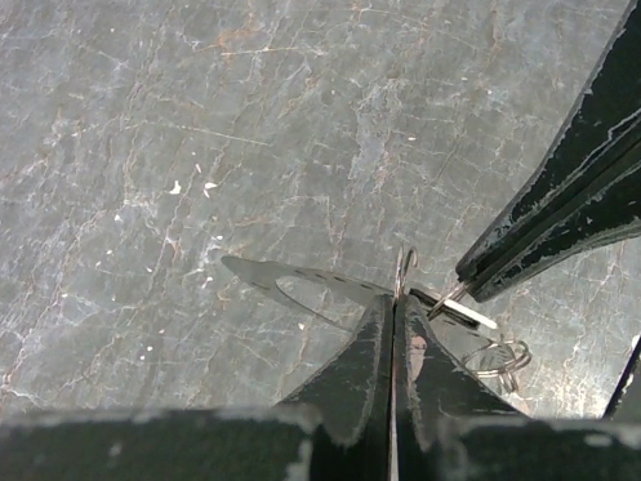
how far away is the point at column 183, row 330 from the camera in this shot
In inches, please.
15.9 inches.
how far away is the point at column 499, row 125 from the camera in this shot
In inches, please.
17.1 inches.
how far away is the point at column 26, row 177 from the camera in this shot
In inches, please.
17.6 inches.
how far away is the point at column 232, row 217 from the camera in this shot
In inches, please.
16.8 inches.
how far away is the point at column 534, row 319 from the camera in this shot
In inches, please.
15.2 inches.
